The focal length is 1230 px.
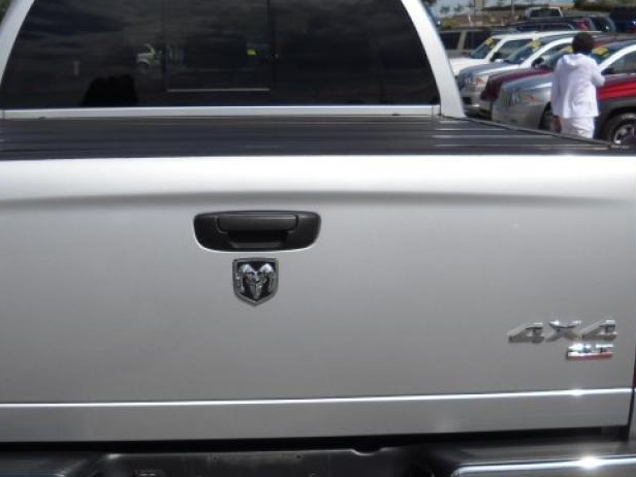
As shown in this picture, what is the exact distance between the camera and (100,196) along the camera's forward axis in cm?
303

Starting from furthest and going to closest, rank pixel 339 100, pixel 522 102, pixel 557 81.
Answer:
pixel 522 102, pixel 557 81, pixel 339 100

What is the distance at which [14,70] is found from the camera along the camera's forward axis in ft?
16.8

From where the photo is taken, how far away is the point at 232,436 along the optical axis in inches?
124

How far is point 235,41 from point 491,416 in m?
2.51

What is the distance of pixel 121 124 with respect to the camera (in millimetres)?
4681

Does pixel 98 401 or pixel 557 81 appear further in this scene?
pixel 557 81

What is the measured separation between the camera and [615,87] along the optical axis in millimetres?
17677

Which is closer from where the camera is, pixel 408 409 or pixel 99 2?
pixel 408 409

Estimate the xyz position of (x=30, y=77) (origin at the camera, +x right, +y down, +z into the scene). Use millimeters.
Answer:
(-1208, -676, 5133)

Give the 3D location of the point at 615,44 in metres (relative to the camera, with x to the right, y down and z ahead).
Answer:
(4.91, -3.19, 20.86)

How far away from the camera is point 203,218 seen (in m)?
3.05

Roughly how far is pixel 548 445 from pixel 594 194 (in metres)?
0.66

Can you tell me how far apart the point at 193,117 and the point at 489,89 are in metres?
18.4

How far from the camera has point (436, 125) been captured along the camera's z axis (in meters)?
4.54

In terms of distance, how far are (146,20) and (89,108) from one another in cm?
48

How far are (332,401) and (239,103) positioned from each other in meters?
2.25

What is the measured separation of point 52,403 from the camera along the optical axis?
3.07 meters

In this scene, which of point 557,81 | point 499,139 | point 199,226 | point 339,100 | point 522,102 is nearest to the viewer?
point 199,226

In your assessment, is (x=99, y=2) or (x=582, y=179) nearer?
(x=582, y=179)

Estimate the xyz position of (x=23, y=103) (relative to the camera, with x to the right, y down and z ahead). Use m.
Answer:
(-1.23, -0.56, 5.10)

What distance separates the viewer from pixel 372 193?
10.2 feet

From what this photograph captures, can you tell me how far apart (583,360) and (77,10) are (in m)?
2.95
